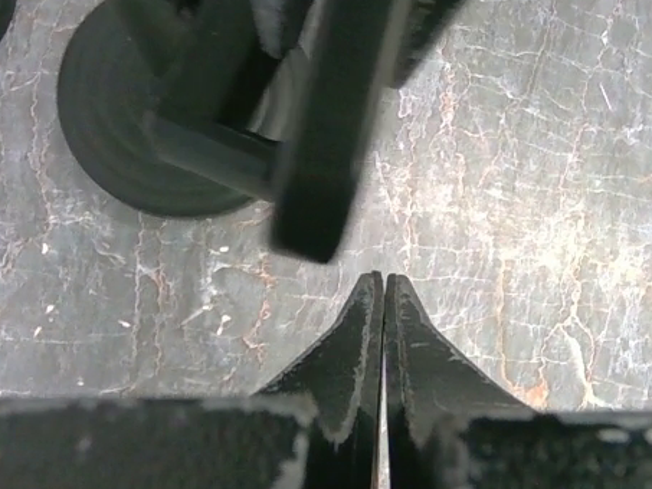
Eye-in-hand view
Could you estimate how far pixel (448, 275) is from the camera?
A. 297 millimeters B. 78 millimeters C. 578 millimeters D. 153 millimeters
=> A. 297 millimeters
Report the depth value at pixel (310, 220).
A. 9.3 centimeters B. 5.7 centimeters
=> B. 5.7 centimeters
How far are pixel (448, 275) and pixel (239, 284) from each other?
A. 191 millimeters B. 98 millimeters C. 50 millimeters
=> B. 98 millimeters
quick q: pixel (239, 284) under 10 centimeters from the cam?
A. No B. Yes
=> A. No
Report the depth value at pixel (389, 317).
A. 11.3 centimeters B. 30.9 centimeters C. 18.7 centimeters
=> A. 11.3 centimeters
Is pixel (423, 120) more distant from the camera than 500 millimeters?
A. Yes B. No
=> B. No
